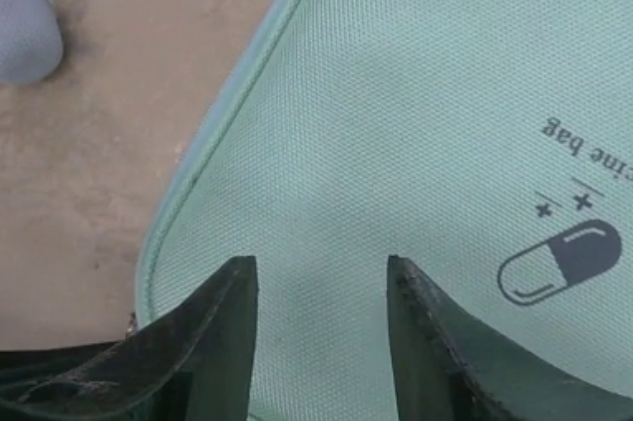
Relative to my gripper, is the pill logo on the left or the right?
right
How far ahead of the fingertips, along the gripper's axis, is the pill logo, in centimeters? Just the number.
3.4
